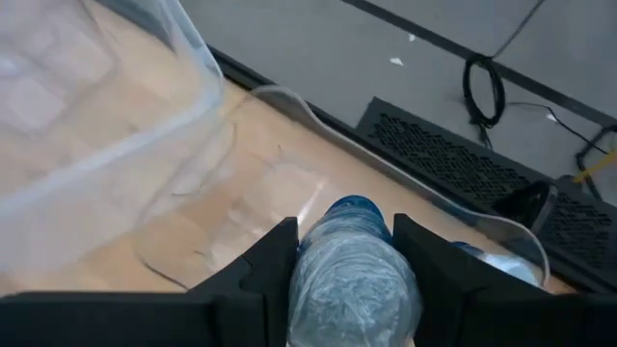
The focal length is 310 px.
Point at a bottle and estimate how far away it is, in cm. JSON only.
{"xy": [354, 293], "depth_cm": 6.9}
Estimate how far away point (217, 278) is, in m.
0.064
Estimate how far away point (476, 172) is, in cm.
64.4
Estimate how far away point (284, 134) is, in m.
0.364
